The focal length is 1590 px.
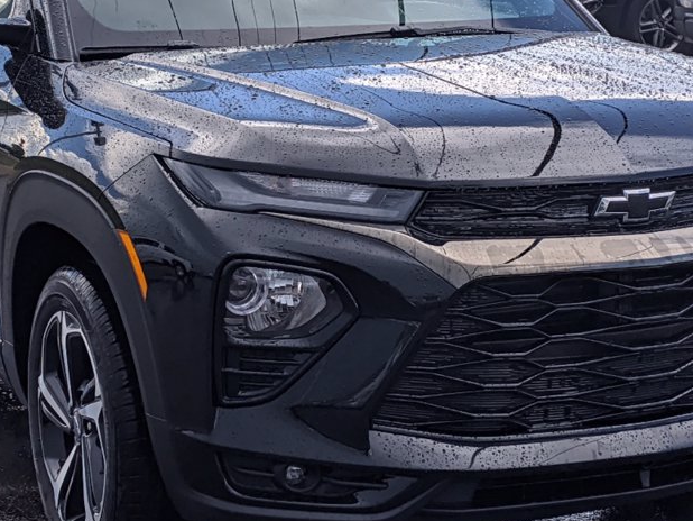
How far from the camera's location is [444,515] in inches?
132

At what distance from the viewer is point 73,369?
387cm

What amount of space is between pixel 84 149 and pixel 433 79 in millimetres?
853

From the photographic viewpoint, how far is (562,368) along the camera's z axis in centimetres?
332

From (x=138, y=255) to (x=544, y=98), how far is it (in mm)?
994

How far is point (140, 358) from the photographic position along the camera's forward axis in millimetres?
3450

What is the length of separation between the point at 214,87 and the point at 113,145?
288 millimetres

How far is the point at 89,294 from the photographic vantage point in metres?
3.68

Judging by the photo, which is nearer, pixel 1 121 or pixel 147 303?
pixel 147 303

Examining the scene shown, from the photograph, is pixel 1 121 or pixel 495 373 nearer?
pixel 495 373

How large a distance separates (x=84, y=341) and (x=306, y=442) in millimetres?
742

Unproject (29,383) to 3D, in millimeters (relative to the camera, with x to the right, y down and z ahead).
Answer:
(-816, 316, 4108)

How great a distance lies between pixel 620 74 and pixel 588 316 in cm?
88

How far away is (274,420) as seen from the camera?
3.30 meters

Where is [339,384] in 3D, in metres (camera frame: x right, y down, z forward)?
(-0.01, 0.25, 3.26)

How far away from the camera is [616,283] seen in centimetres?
331

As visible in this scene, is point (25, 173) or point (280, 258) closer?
point (280, 258)

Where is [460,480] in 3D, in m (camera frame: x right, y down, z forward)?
(0.23, 0.45, 3.29)

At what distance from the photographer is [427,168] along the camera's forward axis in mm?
3309

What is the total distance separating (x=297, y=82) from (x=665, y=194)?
3.09 ft

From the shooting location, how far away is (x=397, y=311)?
322 centimetres
